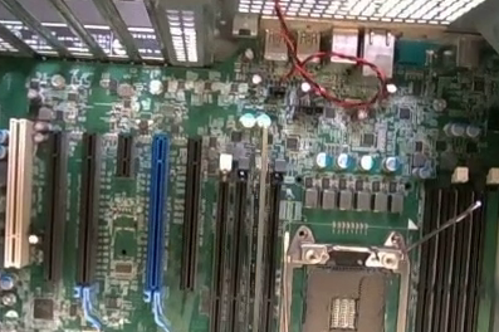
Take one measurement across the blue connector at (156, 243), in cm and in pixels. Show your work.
Physical span: about 10.7 cm
Opposite edges: (156, 135), (156, 322)
Apparent span = 322 - 135 = 187 px
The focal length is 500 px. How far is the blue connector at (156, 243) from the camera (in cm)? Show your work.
Distance = focal length * physical span / apparent span = 500 * 10.7 / 187 = 28.6 cm
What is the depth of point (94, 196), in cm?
28.5
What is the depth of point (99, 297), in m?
0.296
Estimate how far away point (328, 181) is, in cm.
29.5
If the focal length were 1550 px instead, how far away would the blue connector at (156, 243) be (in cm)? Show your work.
Distance = focal length * physical span / apparent span = 1550 * 10.7 / 187 = 88.7 cm
